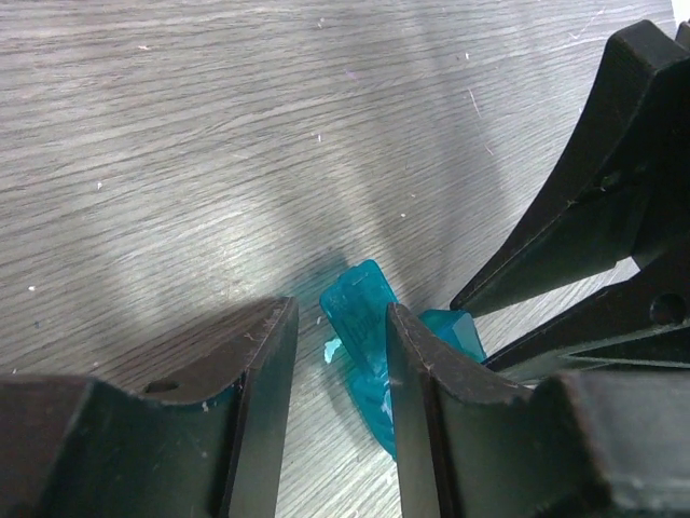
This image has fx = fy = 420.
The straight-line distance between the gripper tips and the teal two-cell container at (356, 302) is 0.7 cm.
